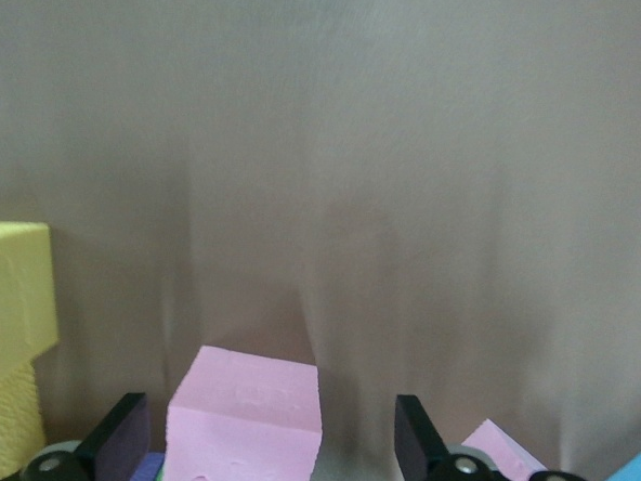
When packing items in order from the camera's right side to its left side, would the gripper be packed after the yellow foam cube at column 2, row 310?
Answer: no
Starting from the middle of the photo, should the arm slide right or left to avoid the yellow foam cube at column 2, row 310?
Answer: right
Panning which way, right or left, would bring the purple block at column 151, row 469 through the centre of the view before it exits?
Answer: left
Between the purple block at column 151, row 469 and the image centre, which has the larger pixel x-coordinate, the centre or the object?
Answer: the centre
